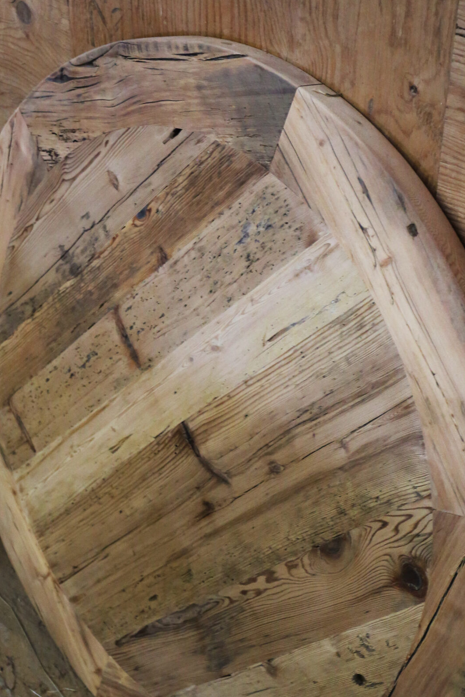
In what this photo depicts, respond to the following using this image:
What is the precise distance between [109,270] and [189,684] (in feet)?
2.05

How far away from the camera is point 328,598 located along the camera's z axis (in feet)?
3.82

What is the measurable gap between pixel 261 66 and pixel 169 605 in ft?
2.49

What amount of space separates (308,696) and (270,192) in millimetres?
666

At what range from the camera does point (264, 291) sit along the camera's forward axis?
3.70 ft

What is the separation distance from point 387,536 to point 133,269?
487mm

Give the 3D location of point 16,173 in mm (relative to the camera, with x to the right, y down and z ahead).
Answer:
(-320, -259, 1408)

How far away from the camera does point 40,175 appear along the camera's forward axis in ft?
4.49

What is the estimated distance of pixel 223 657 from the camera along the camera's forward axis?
1317 millimetres

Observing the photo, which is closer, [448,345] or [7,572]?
[448,345]

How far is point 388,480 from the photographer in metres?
1.07

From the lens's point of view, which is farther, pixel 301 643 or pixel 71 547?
pixel 71 547

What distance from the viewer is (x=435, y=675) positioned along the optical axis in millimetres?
1100

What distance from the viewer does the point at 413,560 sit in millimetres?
1074

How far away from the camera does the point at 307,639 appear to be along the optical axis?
47.4 inches

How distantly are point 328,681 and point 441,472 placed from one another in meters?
0.37

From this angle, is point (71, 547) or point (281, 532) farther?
point (71, 547)

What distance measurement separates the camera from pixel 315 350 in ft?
3.58

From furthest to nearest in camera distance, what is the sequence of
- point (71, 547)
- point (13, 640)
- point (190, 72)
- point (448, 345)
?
point (13, 640)
point (71, 547)
point (190, 72)
point (448, 345)

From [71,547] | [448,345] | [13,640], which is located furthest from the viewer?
[13,640]

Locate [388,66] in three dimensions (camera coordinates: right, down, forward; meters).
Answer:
(0.17, -0.31, 1.04)

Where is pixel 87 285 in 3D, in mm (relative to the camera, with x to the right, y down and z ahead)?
(-203, -88, 1324)

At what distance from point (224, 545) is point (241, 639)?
0.14 m
